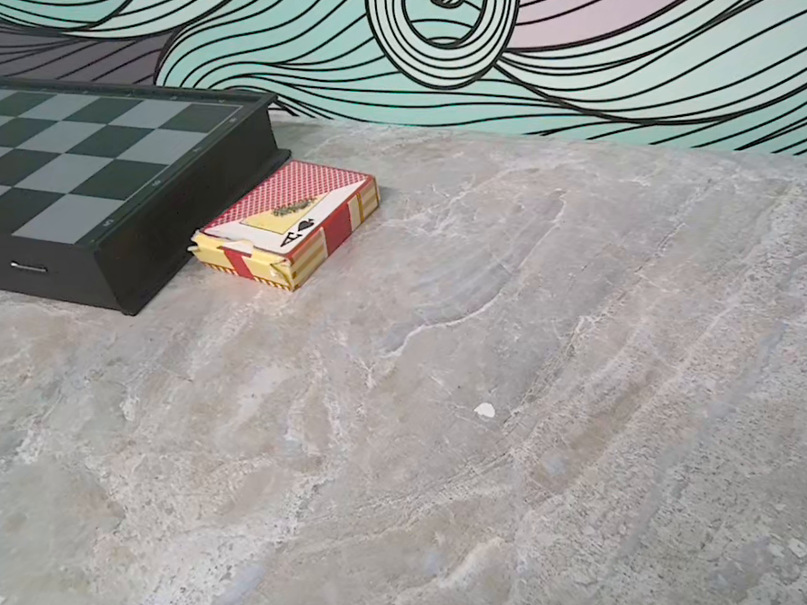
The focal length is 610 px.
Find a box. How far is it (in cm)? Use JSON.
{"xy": [294, 220], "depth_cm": 33.7}
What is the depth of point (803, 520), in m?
0.207
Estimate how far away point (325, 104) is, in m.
0.494
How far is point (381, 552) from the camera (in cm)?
21.1
